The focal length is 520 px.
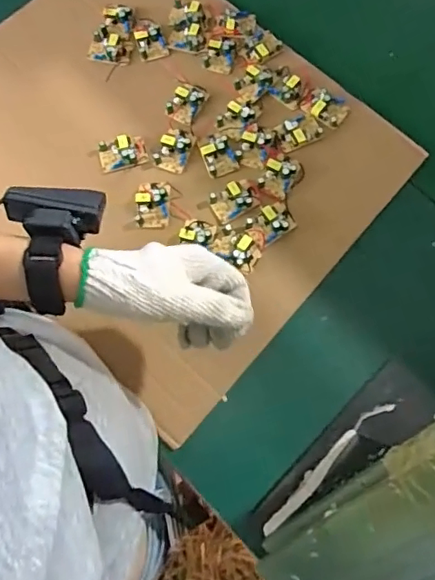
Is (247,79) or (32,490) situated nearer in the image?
(32,490)

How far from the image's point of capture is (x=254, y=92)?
0.59 meters

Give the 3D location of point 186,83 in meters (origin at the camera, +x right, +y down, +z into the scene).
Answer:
(-0.037, -0.246, 0.589)

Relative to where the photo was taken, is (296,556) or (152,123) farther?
(152,123)

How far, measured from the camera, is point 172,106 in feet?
1.93

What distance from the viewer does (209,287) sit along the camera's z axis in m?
0.41

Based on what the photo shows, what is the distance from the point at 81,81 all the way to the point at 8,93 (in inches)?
3.25

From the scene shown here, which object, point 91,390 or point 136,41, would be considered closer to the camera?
point 91,390

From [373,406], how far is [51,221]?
345 mm

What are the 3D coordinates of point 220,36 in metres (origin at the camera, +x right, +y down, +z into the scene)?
(0.002, -0.316, 0.605)

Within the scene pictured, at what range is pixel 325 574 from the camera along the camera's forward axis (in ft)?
1.49

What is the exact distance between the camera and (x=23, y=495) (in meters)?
0.31

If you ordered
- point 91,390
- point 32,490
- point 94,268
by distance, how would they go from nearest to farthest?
point 32,490, point 94,268, point 91,390

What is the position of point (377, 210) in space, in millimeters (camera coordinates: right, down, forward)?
(178, -91, 565)

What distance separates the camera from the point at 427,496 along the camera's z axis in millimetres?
363

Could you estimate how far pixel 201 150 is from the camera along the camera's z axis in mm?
575

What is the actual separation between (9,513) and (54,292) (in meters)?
0.16

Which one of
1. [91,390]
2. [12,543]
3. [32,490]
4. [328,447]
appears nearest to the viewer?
[12,543]

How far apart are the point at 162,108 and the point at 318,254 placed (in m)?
0.25

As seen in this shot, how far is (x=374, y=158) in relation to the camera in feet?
1.87

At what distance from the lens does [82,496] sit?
1.245 ft

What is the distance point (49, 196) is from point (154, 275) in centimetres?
10.1

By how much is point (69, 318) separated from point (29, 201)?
182 millimetres
